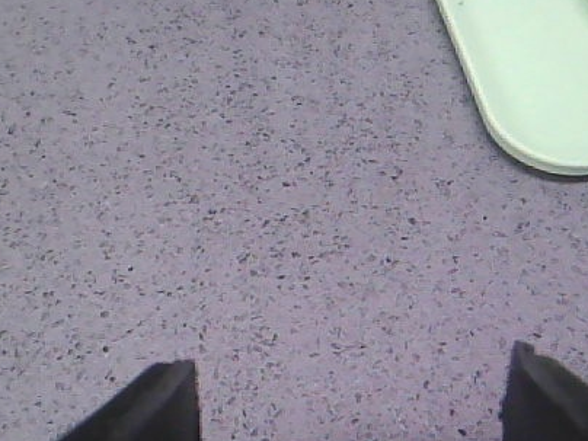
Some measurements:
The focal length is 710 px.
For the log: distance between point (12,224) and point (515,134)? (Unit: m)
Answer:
0.202 m
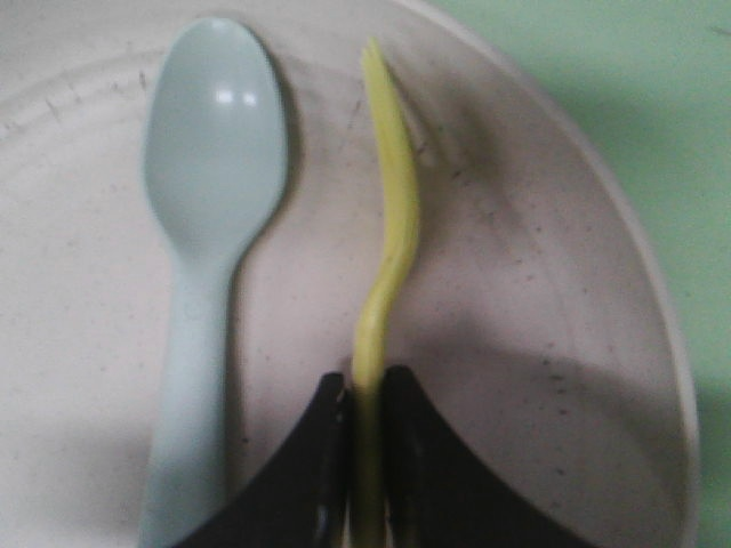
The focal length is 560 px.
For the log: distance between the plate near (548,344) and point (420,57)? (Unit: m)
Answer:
0.071 m
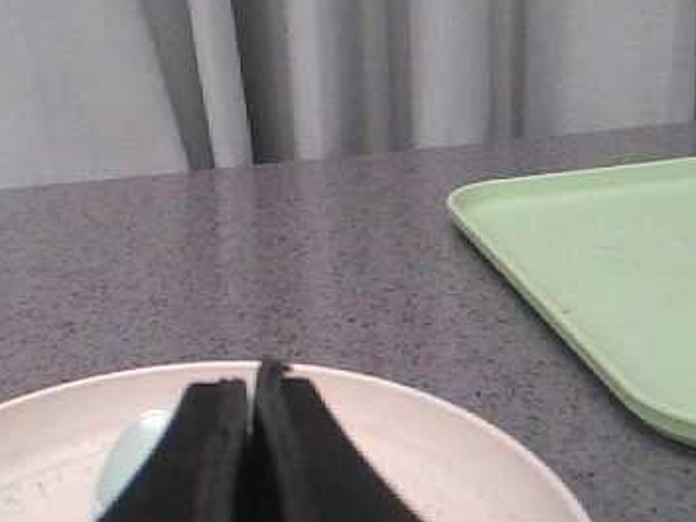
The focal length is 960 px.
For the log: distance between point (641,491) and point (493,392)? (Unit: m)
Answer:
0.069 m
